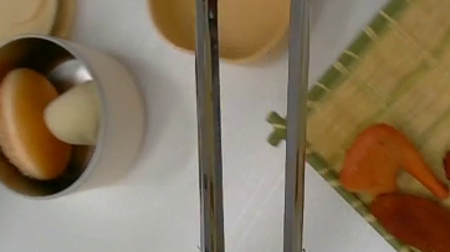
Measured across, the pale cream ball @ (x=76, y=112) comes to four centimetres.
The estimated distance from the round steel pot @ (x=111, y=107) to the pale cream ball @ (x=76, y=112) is three centimetres.
